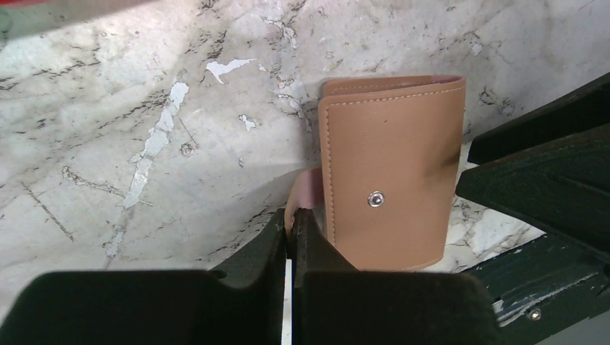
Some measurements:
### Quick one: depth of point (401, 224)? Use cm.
About 16.4 centimeters.

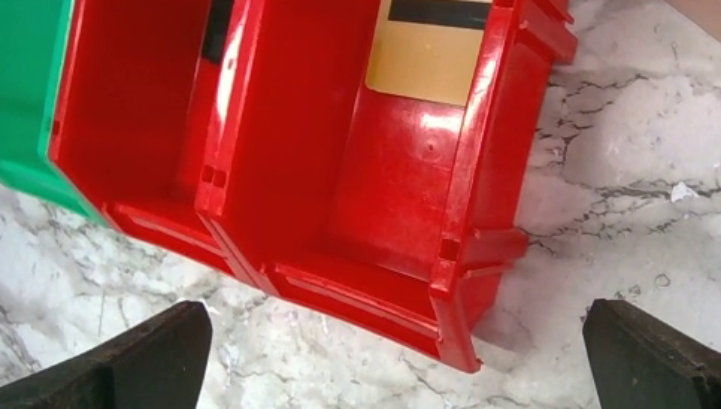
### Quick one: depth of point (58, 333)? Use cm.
About 48.0 centimeters.

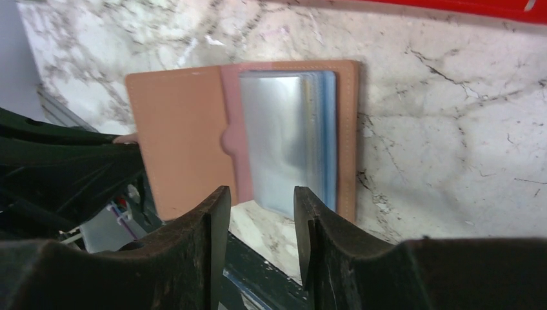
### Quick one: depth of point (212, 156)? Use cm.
About 19.6 centimeters.

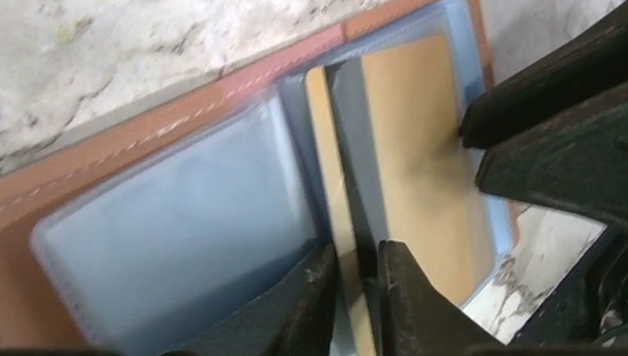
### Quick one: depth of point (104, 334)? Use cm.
About 10.7 centimeters.

